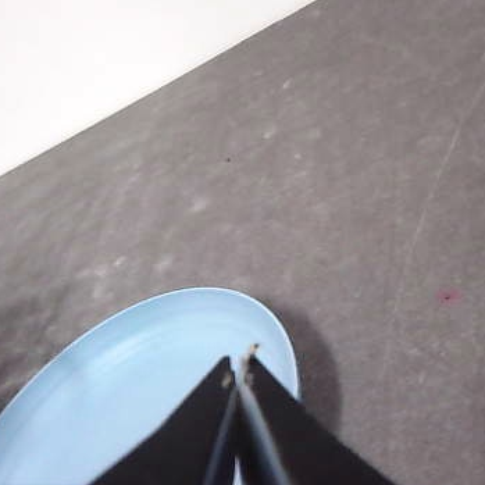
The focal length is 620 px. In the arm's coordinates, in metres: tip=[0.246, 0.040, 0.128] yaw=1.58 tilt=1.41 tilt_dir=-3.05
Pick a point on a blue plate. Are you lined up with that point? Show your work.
Blue plate: at (114, 384)
Where the gripper would land if lowered vertically: below the image
Gap right in the image: about -0.137 m
Gap up in the image: about 0.166 m
Image right, in the arm's axes = (cos(yaw), sin(yaw)) = (cos(1.58), sin(1.58)) = (-0.009, 1.000)
Image up, in the arm's axes = (-sin(yaw), cos(yaw)) = (-1.000, -0.009)
Move = gap right * image right + gap up * image up = -0.137 * (-0.009, 1.000) + 0.166 * (-1.000, -0.009) = (-0.165, -0.138) m
New position = tip + move = (0.246, 0.040) + (-0.165, -0.138) = (0.081, -0.098) m
Length of the move = sqrt((-0.165)^2 + (-0.138)^2) = 0.215 m
Lined up (within 0.02 m)? 0.215 >= 0.02, so no
